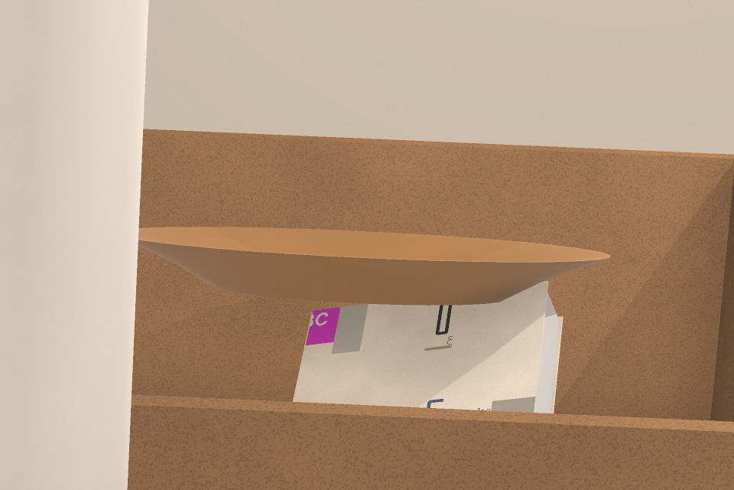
**Question:** farther from camera: pixel (650, 340) than the plate seen at (362, 271)? (Y/N)
**Answer:** Y

**Question:** quick q: pixel (143, 276) farther from cam than pixel (23, 400)? (Y/N)
**Answer:** Y

**Question:** How far apart, point to point, are pixel (426, 360) and the plate seen at (362, 271)? Write numbers in words.
**Answer:** Eighty-two millimetres

**Question:** In this picture, how far from the camera is pixel (443, 146)? Write numbers in words.
**Answer:** One thousand thirty-one millimetres

